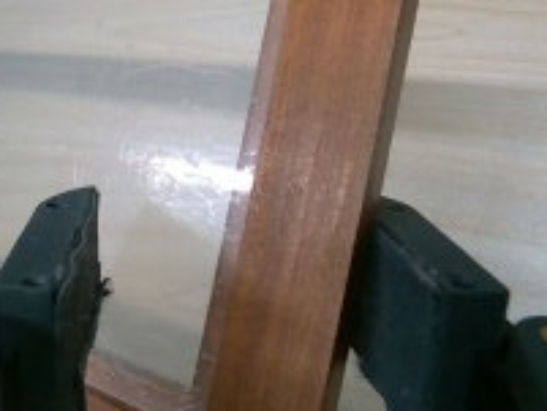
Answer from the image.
> Which object lies further away from the lens, point <395, 140> or point <284, 251>?
Point <395, 140>, I'd say.
> Estimate how far point <491, 393> lies from point <284, 251> in the physical scene. Give it in centimeters. A rough figure will do.
Somewhere around 3 cm.
> Point <483, 254> further away than point <491, 393>? (yes/no)
yes
> What's the distance from my viewpoint to point <42, 251>? Give it in centimeters. A rough figure will do.
Its depth is about 8 cm.
> Report the depth value at point <338, 344>. Give it in centimeters. A rough figure will do.
Point <338, 344> sits about 8 cm away.
> From this vantage point, how far off is point <436, 287>? Give it in centimeters. A rough figure will do.
Around 7 cm.
